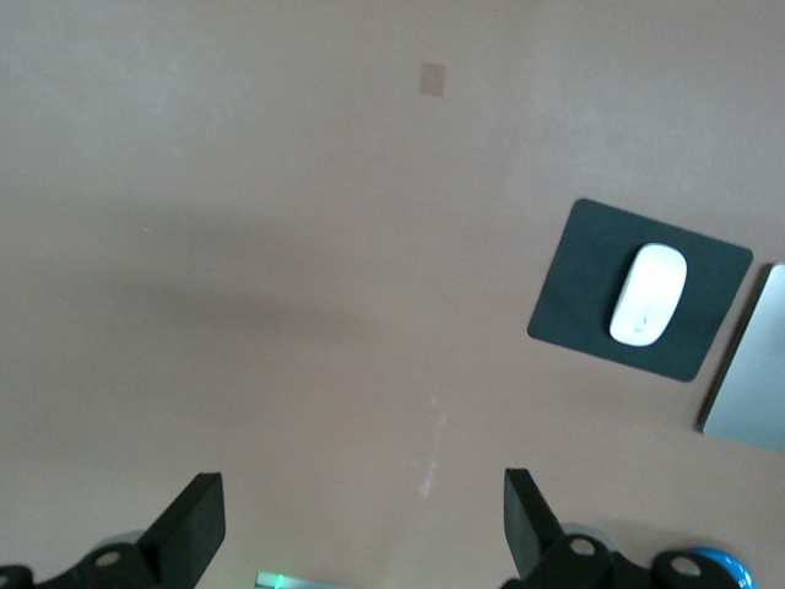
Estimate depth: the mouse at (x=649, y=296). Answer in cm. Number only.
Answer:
50
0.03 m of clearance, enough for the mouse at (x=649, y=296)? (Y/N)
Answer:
N.
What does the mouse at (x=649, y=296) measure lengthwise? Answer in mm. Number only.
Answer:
112
